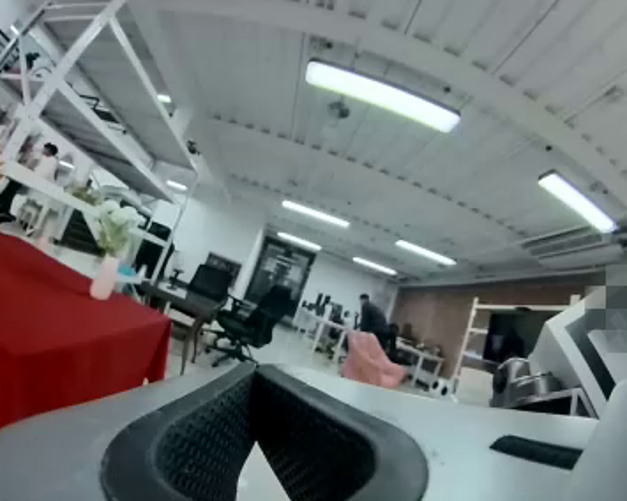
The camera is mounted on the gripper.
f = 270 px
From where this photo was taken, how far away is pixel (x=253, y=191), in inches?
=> about 204.4 in
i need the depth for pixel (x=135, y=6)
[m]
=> about 1.274 m
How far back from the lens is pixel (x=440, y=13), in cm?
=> about 134.9 cm
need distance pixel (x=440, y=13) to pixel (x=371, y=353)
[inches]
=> about 131.3 in
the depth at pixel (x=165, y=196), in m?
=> about 2.179 m
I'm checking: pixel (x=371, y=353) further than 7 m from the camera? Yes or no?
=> no
